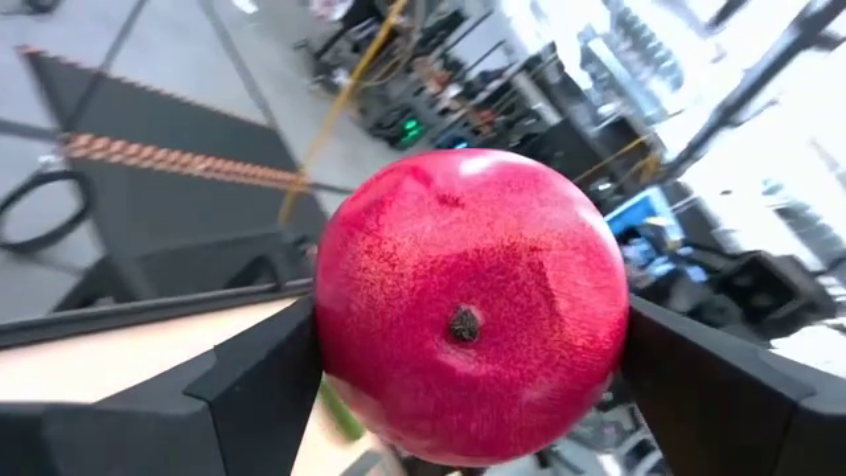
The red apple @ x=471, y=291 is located 0.03 m from the end effector's fingertips.
